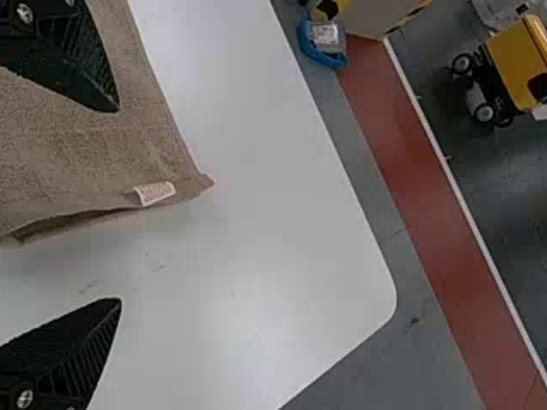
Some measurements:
**Question:** For this image, is the camera closer to the surface at 281,332 or not, when compared with the surface at 515,236? (yes/no)
**Answer:** Yes.

**Question:** Please report the distance between the lens and the surface at 436,228. Use a full sentence.
**Answer:** Seen from the camera, the surface at 436,228 lies at a depth of 2.31 m.

**Question:** What's the spatial distance between the surface at 436,228 and the surface at 515,236? Use a full sentence.
**Answer:** The actual distance between the surface at 436,228 and the surface at 515,236 is close to 1.32 m.

**Question:** Q: distance between the surface at 546,233 and the surface at 539,299? Use a full sentence.
**Answer:** Measured in 3D, the distance from the surface at 546,233 to the surface at 539,299 is 1.09 m.

